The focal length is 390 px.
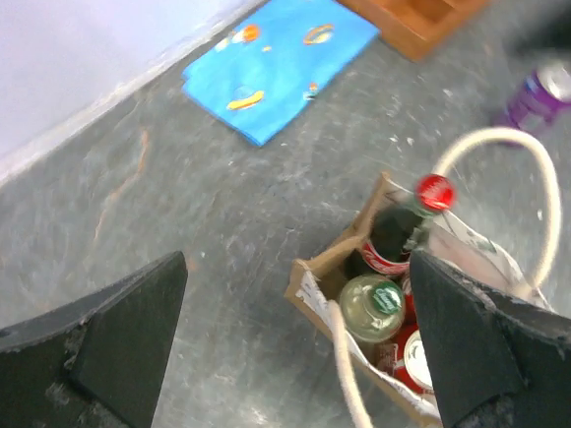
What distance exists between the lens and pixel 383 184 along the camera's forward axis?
358mm

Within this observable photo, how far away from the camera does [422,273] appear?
129 mm

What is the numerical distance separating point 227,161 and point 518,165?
414 millimetres

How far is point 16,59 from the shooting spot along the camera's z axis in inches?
17.84

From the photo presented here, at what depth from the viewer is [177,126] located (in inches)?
22.25

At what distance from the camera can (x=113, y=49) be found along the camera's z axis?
20.79 inches

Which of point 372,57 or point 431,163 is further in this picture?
point 372,57

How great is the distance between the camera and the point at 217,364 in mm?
453

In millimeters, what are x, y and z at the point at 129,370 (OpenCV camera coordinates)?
(-41, 41, 103)

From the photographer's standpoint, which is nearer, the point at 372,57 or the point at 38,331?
the point at 38,331

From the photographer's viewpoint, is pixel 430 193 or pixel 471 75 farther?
pixel 471 75

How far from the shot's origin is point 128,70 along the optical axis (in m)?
0.567

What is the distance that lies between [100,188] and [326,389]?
39.3cm

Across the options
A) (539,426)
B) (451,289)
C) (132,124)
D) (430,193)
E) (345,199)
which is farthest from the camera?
(132,124)

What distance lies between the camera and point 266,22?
618 mm

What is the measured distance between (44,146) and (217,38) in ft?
0.992

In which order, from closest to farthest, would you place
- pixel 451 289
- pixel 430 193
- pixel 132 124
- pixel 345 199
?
pixel 451 289 < pixel 430 193 < pixel 345 199 < pixel 132 124

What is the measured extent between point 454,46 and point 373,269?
0.445 metres

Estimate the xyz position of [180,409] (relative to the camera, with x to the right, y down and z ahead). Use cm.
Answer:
(-11.8, 22.0, 43.8)

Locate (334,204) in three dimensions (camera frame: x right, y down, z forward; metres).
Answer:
(0.066, -0.013, 0.518)

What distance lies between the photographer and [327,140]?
1.812 feet

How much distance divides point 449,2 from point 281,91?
300mm

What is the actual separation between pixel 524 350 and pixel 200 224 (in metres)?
0.470
